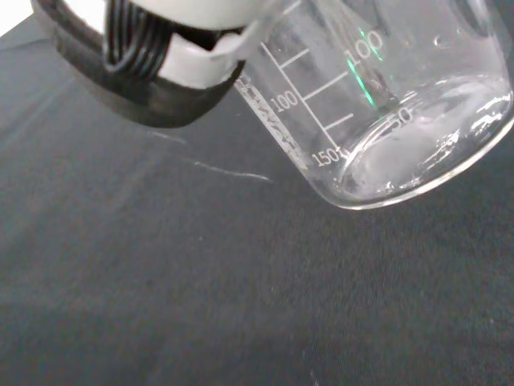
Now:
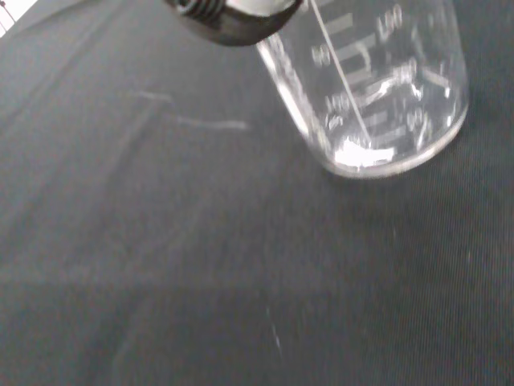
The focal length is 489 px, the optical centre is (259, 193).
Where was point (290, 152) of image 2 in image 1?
[314, 206]
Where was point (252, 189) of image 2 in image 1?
[278, 236]
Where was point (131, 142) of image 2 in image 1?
[144, 178]
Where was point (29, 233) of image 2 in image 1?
[31, 257]
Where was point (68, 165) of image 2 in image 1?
[73, 193]
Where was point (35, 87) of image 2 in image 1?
[29, 110]
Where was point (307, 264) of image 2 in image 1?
[340, 312]
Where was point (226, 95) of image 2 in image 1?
[244, 145]
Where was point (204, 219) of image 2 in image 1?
[229, 260]
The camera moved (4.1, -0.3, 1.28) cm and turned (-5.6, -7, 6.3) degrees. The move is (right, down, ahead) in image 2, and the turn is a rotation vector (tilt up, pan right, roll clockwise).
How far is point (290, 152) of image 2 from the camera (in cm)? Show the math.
In image 1: (314, 206)
Lens distortion: small
With the camera's turn undone = (314, 206) rotated by (5.6, 7, -6.3) degrees = (374, 148)
Shift in x = 374 - 290 = 84 px
Pixels from centre = 374 - 259 = 115 px
Depth = (focal length * move right - pixels from centre * move ahead) / shift = (489 * 4.1 - 115 * 1.28) / 84 = (2004.9 - 147.2) / 84 = 1857.7 / 84 = 22.1 cm
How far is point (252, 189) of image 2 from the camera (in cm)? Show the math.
In image 1: (278, 236)
Lens distortion: small
With the camera's turn undone = (278, 236) rotated by (5.6, 7, -6.3) degrees = (340, 183)
Shift in x = 340 - 252 = 88 px
Pixels from centre = 340 - 259 = 81 px
Depth = (focal length * move right - pixels from centre * move ahead) / shift = (489 * 4.1 - 81 * 1.28) / 88 = (2004.9 - 103.68) / 88 = 1901.22 / 88 = 21.6 cm
